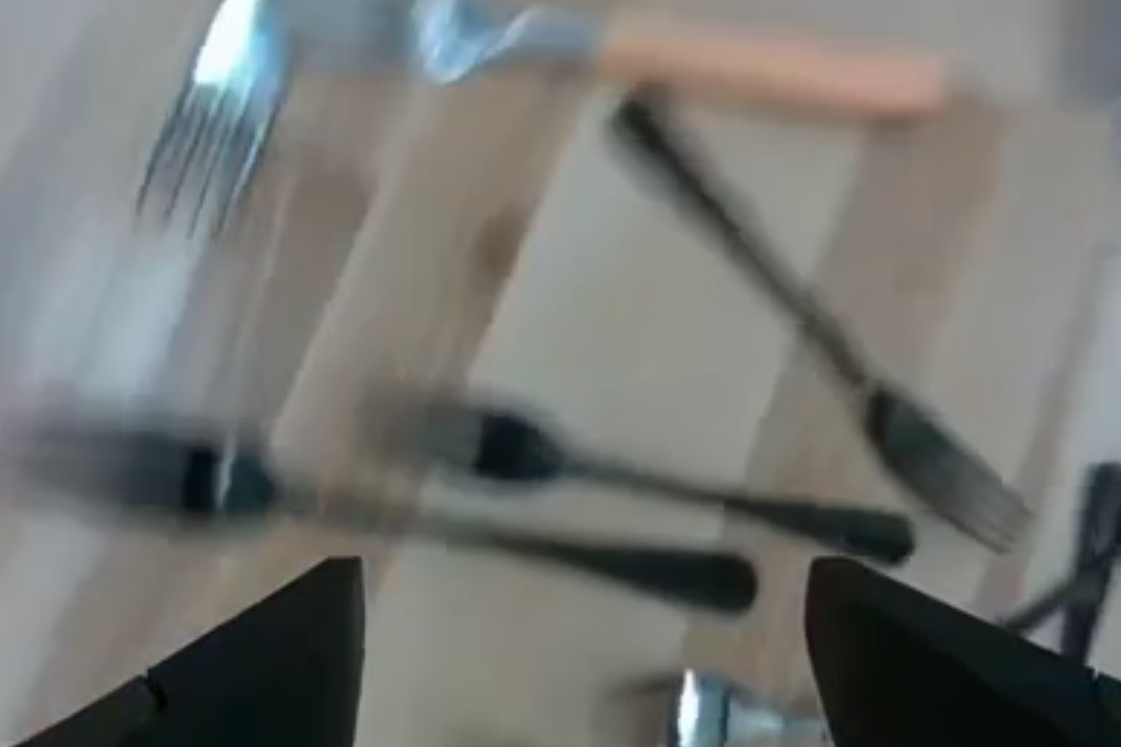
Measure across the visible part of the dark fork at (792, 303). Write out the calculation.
True size ≈ 18.4 cm
Edge pixels: (619, 110), (1009, 546)
Apparent size = √((1009 - 619)² + (546 - 110)²) = 585 px
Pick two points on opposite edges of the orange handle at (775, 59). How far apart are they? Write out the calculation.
True size ≈ 2.2 cm
Edge pixels: (769, 106), (779, 32)
Apparent size = √((779 - 769)² + (106 - 32)²) = 75 px
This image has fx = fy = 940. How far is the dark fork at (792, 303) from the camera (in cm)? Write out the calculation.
Depth = focal length · true size / apparent size = 940 · 18.4 / 585 = 29.6 cm
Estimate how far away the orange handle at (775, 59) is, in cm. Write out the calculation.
Depth = focal length · true size / apparent size = 940 · 2.2 / 75 = 27.6 cm
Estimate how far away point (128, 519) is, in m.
0.241
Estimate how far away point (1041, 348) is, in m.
0.303
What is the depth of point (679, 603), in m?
0.273
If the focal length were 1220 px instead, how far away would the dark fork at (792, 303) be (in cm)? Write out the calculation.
Depth = focal length · true size / apparent size = 1220 · 18.4 / 585 = 38.4 cm
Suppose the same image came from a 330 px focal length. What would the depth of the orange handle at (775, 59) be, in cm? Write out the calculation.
Depth = focal length · true size / apparent size = 330 · 2.2 / 75 = 9.7 cm
